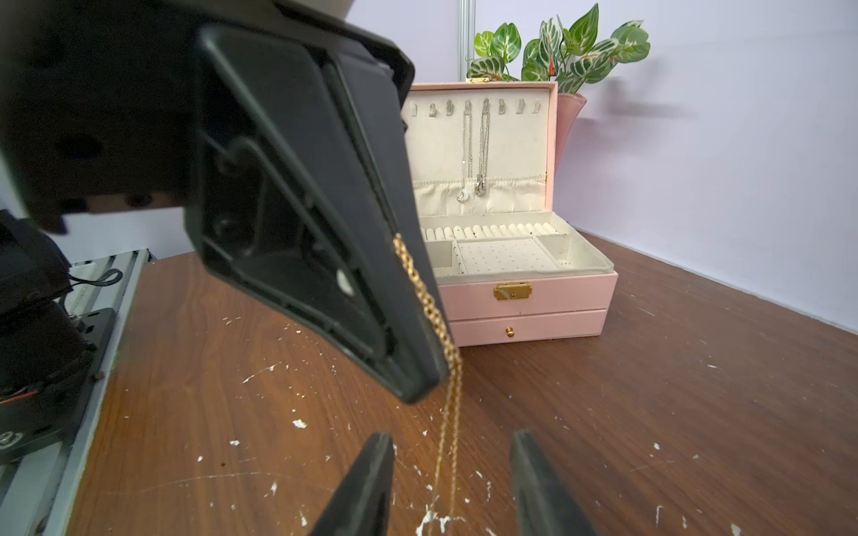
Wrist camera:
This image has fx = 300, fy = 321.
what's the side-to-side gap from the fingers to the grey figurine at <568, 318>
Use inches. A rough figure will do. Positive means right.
not in view
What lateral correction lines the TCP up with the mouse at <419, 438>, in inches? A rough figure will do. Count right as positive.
not in the image
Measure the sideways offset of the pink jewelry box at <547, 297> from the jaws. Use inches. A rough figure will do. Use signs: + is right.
5
